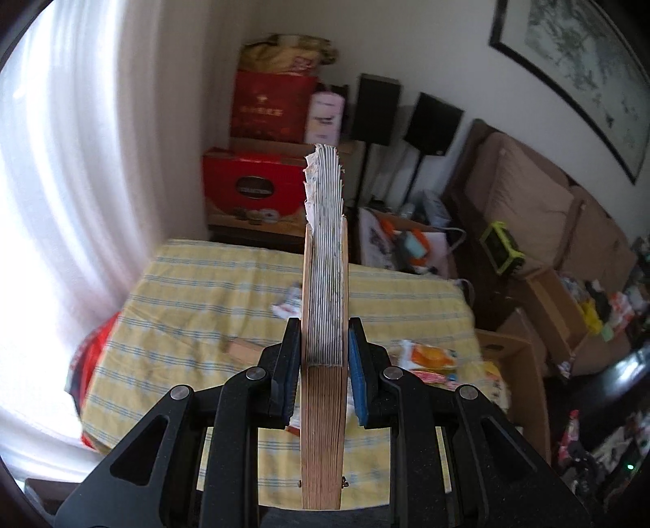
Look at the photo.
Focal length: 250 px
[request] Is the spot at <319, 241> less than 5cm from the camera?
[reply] nope
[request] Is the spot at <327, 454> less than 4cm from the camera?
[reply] nope
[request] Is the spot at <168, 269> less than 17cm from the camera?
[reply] nope
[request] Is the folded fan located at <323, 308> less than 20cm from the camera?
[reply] yep
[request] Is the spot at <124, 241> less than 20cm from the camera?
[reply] nope
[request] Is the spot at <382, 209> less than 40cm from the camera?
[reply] nope
